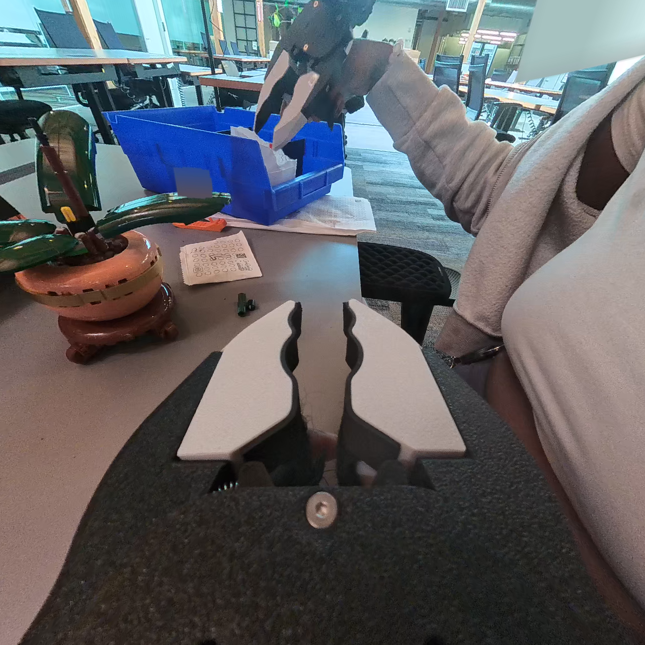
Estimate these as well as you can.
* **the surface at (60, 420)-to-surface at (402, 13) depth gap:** 452.9 cm
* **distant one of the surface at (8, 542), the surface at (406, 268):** the surface at (406, 268)
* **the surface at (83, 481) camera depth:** 14.8 cm
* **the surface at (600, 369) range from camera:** 13.8 cm
